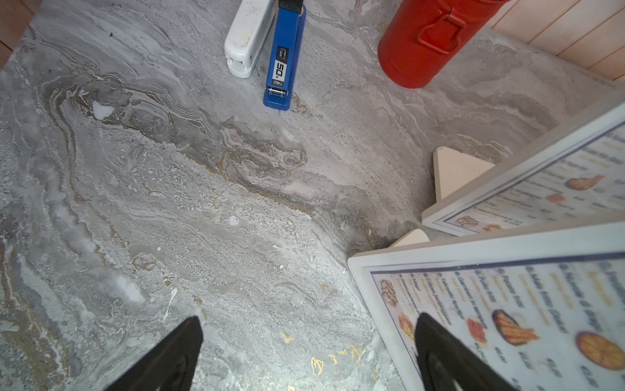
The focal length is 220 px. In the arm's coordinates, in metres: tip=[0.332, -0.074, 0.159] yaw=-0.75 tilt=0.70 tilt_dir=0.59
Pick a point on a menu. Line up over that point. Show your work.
Menu: pixel (537, 314)
Spot straight below the gripper: (282, 280)
Gap right in the image ≈ 0.106 m
Gap up in the image ≈ 0.002 m
Image right, in the arm's axes = (cos(yaw), sin(yaw)) = (cos(-0.75), sin(-0.75)) = (0.732, -0.682)
Image up, in the arm's axes = (-sin(yaw), cos(yaw)) = (0.682, 0.732)
Move = gap right · image right + gap up · image up = 0.106 · (0.732, -0.682) + 0.002 · (0.682, 0.732) = (0.079, -0.071) m
New position = tip + move = (0.332, -0.074) + (0.079, -0.071) = (0.411, -0.145) m
Length of the move = √(0.079² + (-0.071)²) = 0.106 m
Lined up before the move (within 0.02 m)? 0.106 ≥ 0.02, so no
